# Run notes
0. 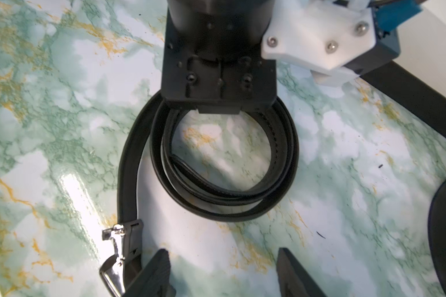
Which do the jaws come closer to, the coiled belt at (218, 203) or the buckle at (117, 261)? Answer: The coiled belt
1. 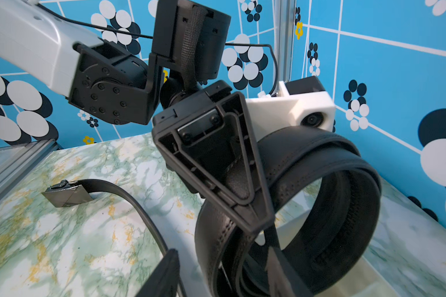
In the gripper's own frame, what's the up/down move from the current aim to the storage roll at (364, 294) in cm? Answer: Down: 7.5 cm
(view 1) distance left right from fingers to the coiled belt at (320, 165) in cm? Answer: Right: 5.3 cm
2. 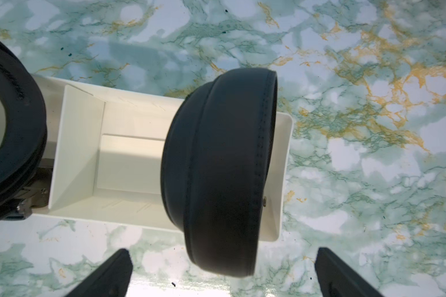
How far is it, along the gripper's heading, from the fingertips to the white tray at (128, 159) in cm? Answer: 14.9 cm
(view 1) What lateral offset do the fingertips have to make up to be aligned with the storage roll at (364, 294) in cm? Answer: Right: 11.4 cm
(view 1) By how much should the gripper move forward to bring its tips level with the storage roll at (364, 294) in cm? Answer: 2.6 cm
